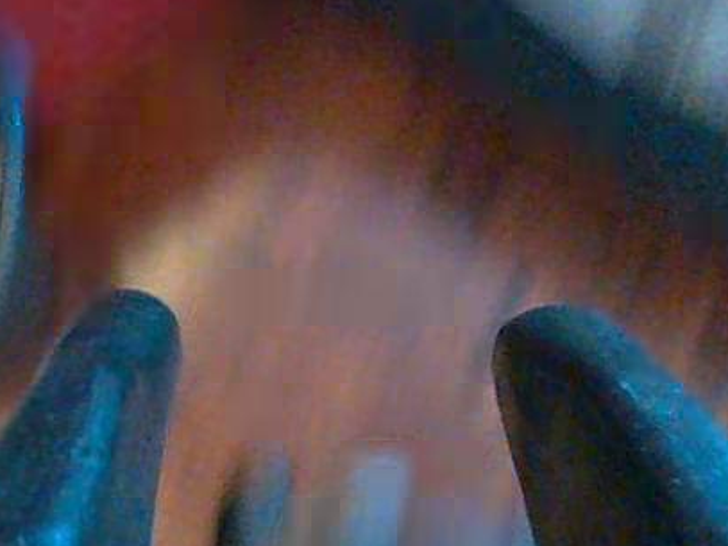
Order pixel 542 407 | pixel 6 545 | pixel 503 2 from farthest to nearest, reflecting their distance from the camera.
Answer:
pixel 503 2 > pixel 542 407 > pixel 6 545

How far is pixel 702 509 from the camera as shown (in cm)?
6.3

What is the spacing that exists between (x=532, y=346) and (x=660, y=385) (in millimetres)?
21

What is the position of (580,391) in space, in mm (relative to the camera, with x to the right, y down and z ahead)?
(23, 13, 81)

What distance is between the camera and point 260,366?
2.158ft

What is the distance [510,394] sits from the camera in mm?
101

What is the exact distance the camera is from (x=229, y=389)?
647 mm

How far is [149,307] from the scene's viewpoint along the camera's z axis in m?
0.093

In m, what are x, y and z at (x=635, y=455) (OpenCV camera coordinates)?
(0.025, 0.017, 0.070)

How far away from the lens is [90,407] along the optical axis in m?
0.066

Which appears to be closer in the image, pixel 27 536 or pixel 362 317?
pixel 27 536

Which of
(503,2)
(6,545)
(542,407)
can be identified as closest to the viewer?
(6,545)

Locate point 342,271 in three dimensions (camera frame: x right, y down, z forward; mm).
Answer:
(-22, 0, 694)

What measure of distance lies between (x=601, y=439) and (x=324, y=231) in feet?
2.066

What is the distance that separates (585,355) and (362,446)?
594 mm

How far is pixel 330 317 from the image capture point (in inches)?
26.82

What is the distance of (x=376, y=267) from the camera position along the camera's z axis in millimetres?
702

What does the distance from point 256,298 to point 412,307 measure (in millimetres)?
148

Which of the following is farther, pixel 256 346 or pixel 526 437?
pixel 256 346

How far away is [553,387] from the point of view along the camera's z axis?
0.088 meters

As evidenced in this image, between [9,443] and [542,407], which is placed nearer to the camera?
[9,443]

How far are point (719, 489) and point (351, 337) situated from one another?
2.038 ft
